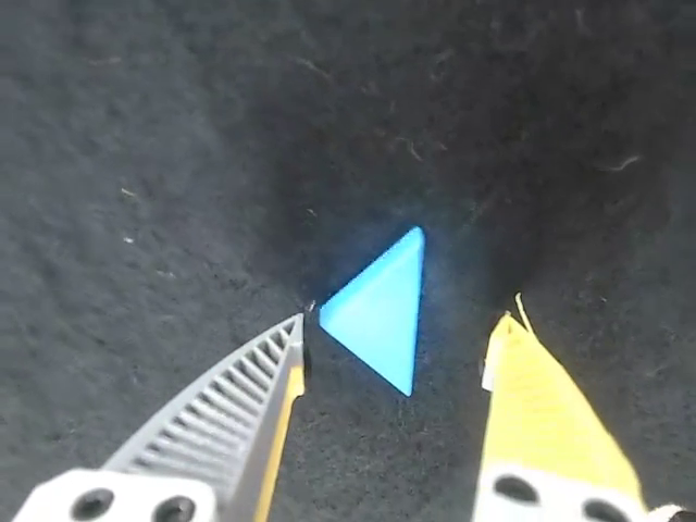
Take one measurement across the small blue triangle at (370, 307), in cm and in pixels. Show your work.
Real span: about 2.4 cm
Edges: (323, 303), (419, 312)
Span in the image = sqrt((419 - 323)^2 + (312 - 303)^2) = 96 px
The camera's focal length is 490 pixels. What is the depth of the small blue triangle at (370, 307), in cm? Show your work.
Depth = focal length * real span / span in the image = 490 * 2.4 / 96 = 12.2 cm
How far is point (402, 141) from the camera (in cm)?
11.0
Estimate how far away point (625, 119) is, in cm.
11.0
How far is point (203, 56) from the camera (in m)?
0.100
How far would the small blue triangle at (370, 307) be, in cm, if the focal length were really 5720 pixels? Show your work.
Depth = focal length * real span / span in the image = 5720 * 2.4 / 96 = 143.0 cm
